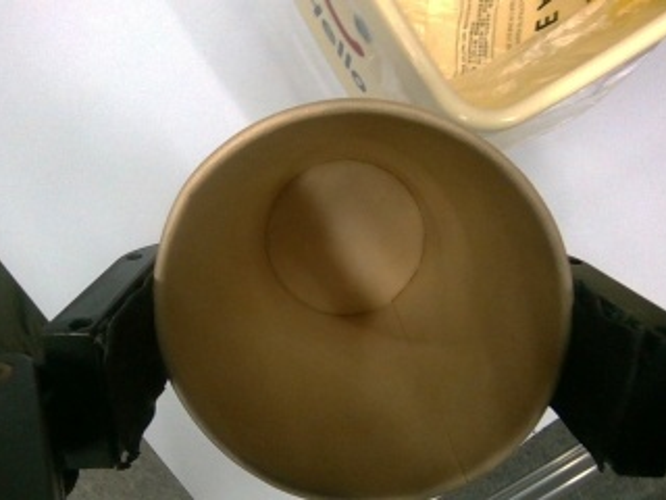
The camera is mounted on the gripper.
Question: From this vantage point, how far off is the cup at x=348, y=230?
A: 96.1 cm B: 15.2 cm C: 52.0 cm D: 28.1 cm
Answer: B

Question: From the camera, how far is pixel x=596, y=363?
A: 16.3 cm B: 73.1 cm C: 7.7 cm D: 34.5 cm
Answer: C

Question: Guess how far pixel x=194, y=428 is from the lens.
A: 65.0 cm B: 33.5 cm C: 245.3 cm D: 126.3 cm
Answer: B

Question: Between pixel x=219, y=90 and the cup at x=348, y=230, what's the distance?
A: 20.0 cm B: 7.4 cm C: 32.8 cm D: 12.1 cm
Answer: A

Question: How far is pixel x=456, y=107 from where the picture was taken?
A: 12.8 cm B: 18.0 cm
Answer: B

